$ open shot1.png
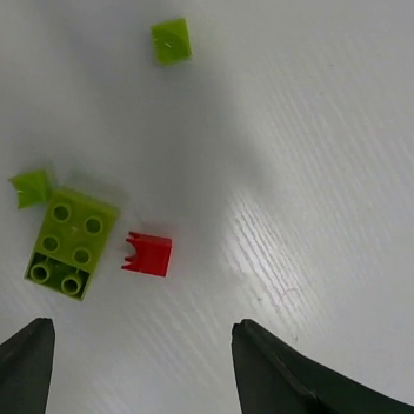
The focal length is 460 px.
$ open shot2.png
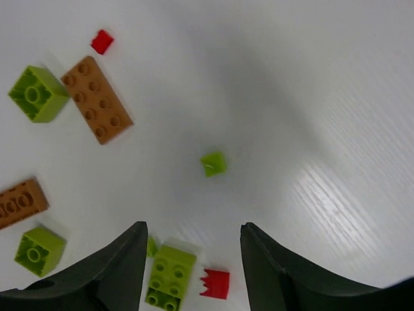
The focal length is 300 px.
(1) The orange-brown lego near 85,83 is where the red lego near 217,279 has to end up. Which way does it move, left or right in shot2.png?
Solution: left
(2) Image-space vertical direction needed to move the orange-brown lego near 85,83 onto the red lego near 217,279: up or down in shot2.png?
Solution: down
